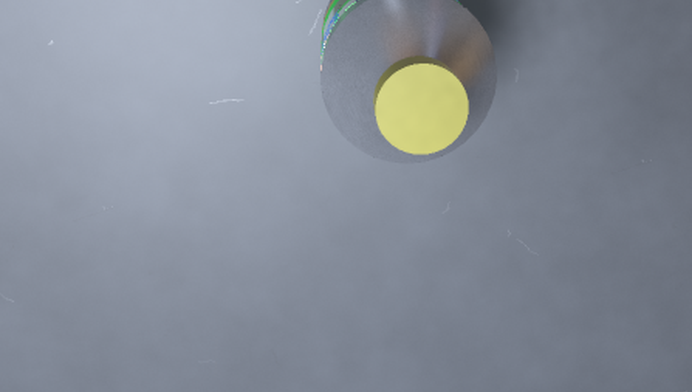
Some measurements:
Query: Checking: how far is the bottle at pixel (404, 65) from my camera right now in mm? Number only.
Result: 276
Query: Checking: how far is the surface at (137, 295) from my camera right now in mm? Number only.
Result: 466
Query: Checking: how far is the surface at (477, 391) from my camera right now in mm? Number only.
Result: 490
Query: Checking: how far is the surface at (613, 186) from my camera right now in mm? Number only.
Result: 451
